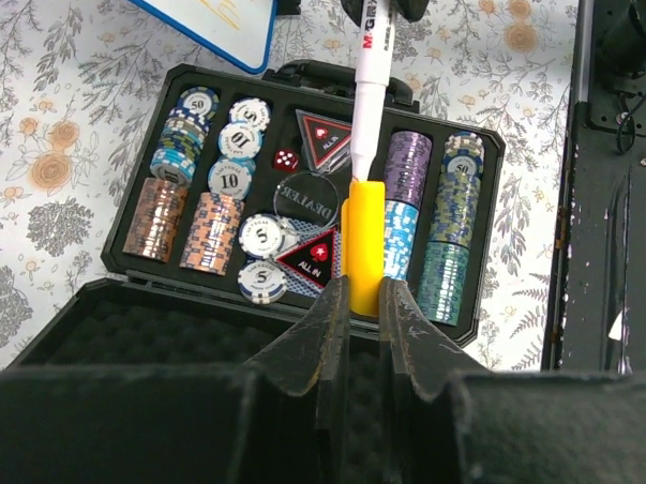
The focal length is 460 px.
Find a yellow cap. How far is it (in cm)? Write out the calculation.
Pixel: (363, 238)
Edge pixels: (363, 182), (363, 315)
Size in the image = 315 - 182 = 133 px
Physical size ≈ 4.1 cm
Distance from the camera = focal length × physical size / size in the image = 460 × 4.1 / 133 = 14.2 cm
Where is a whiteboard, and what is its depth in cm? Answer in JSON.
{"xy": [215, 3], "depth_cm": 43.6}
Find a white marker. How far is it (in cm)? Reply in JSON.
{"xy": [379, 16], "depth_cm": 12.9}
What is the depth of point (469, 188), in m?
0.419
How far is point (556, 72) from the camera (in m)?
0.527
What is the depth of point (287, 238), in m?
0.410
